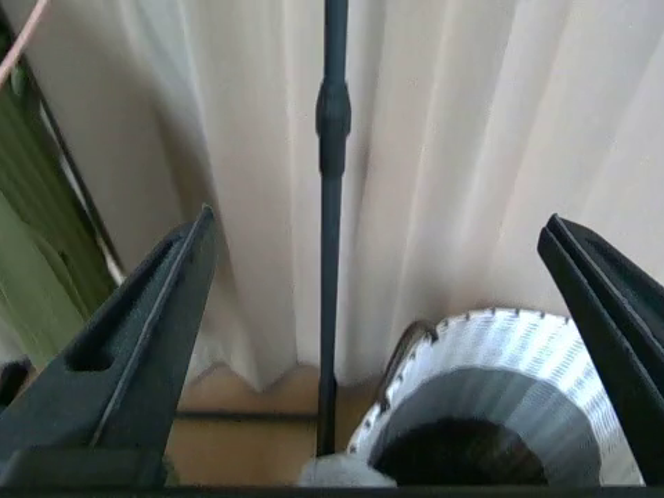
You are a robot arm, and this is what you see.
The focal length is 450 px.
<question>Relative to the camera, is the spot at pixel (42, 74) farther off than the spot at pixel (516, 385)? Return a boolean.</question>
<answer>False</answer>
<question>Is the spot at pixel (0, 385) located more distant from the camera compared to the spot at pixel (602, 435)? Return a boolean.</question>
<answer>True</answer>
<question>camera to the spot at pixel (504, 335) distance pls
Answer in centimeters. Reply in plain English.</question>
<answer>I'd say 70.4 cm.</answer>
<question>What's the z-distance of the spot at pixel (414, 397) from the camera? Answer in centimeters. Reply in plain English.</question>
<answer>It's about 74.7 cm away.</answer>
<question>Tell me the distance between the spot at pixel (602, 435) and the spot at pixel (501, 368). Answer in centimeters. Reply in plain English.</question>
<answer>About 17.4 cm, straight-line.</answer>
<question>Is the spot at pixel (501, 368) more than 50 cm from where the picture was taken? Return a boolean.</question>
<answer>True</answer>
